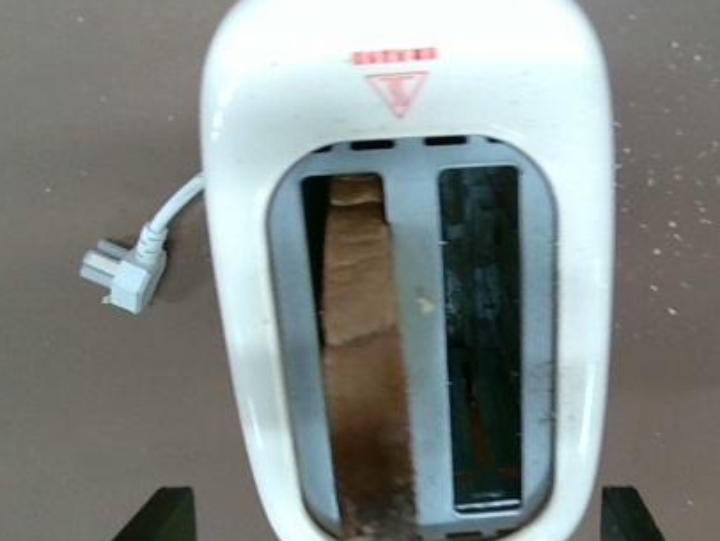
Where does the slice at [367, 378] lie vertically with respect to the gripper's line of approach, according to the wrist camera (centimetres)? You need 3.1 centimetres up.
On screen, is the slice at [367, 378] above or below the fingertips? The slice at [367, 378] appears above the fingertips in the image.
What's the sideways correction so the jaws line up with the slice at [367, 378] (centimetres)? Roughly 0.7 centimetres to the left.
